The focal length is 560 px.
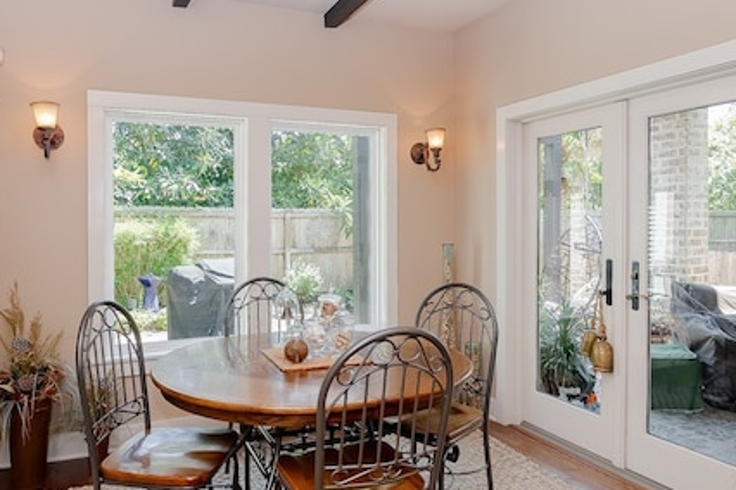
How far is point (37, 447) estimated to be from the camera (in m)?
2.79

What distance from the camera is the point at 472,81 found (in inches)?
160

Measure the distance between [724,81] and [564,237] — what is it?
1233 millimetres

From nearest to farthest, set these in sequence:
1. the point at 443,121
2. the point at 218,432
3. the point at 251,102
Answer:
the point at 218,432 < the point at 251,102 < the point at 443,121

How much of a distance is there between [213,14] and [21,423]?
2606mm

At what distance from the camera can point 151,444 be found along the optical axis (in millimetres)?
2191

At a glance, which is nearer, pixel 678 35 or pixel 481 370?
pixel 678 35

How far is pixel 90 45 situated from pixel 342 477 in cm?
280

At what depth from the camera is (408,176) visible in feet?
13.5

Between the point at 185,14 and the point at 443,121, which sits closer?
the point at 185,14

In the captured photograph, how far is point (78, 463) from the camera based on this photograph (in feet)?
10.2

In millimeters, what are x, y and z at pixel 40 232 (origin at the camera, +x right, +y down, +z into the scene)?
(-1876, -75, 3082)

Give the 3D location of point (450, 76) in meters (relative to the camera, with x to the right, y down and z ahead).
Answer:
(0.61, -1.28, 4.25)

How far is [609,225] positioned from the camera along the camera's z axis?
3.21 metres

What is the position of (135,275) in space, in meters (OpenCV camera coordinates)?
(-1.45, 0.19, 3.40)

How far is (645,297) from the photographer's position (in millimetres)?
3037

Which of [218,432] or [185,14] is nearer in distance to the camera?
[218,432]

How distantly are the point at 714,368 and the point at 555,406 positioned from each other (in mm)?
1058

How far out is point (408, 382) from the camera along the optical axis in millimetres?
2189

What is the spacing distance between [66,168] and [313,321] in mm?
1786

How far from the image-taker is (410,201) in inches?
162

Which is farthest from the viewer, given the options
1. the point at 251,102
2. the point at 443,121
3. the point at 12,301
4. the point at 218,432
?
the point at 443,121

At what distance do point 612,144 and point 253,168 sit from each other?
215 cm
